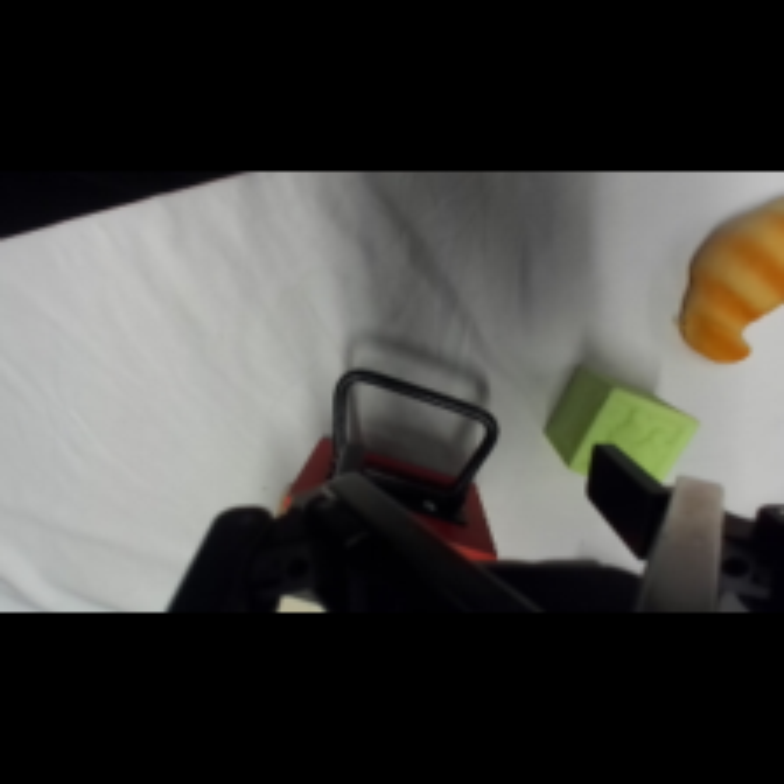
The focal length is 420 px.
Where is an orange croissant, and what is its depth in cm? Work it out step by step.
Pixel: (740, 274)
Opposite edges: (733, 222), (733, 362)
Size in the image = 362 − 222 = 140 px
Actual size ≈ 8.3 cm
Distance from the camera = focal length × actual size / size in the image = 420 × 8.3 / 140 = 24.9 cm
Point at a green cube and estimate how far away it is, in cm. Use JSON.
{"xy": [593, 411], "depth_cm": 24.8}
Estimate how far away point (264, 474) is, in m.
0.325
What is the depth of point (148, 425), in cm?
32.0
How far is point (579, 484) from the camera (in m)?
0.311
